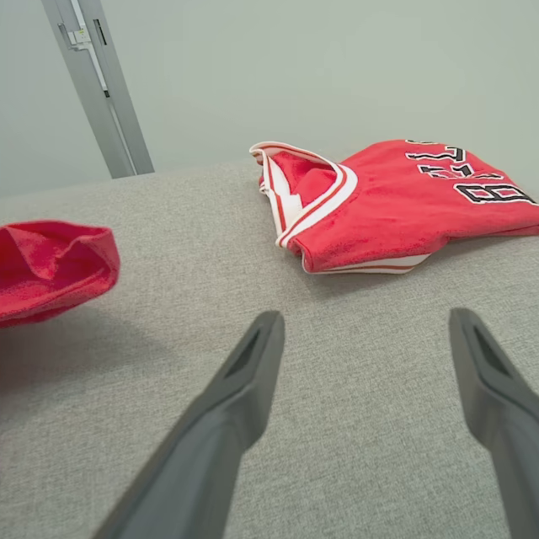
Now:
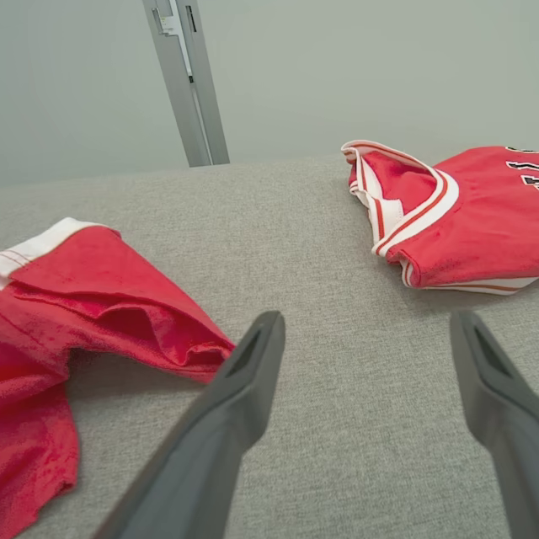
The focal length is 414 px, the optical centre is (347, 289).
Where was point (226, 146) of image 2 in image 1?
[149, 158]
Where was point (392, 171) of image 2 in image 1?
[298, 169]
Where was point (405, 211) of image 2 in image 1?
[304, 204]
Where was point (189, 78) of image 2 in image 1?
[105, 93]
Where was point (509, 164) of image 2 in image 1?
[408, 156]
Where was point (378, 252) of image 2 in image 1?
[281, 244]
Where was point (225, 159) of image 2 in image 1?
[148, 170]
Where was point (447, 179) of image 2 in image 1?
[347, 173]
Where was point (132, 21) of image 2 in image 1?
[38, 38]
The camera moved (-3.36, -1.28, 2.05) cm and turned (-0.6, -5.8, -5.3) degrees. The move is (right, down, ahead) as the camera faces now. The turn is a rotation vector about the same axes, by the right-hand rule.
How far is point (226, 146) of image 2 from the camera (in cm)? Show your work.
Match in image 1: (149, 158)
Lens distortion: small
Corrected for the turn = (149, 158) rotated by (0.6, 5.8, 5.3) degrees = (210, 143)
Parallax in x = 210 - 226 = -16 px
Pixels from centre = 210 - 347 = -137 px
Depth = (focal length * move right - pixels from centre * move ahead) / parallax = (414 * (-3.36) - (-137) * 2.05) / (-16) = (-1391.04 - (-280.85)) / (-16) = -1110.19 / (-16) = 69.4 cm
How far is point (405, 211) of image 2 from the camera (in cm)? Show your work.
Match in image 1: (304, 204)
Lens distortion: small
Corrected for the turn = (304, 204) rotated by (0.6, 5.8, 5.3) degrees = (354, 198)
Parallax in x = 354 - 405 = -51 px
Pixels from centre = 354 - 347 = 7 px
Depth = (focal length * move right - pixels from centre * move ahead) / parallax = (414 * (-3.36) - 7 * 2.05) / (-51) = (-1391.04 - 14.35) / (-51) = -1405.39 / (-51) = 27.6 cm
